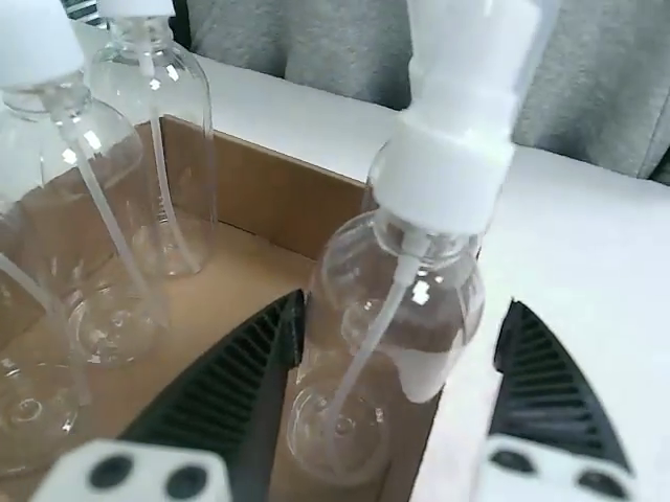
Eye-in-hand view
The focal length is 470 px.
- How much distance separates the camera from the surface at (x=577, y=67)?
- 34.1cm
- How far from the camera would you say the surface at (x=274, y=291) is?
- 25.9cm
- is the surface at (x=126, y=359) closer than 27cm to the camera
Write 1 for yes and 0 for no.
- 1
- Let me check the distance from the surface at (x=649, y=408) to the surface at (x=274, y=291).
- 19.9cm
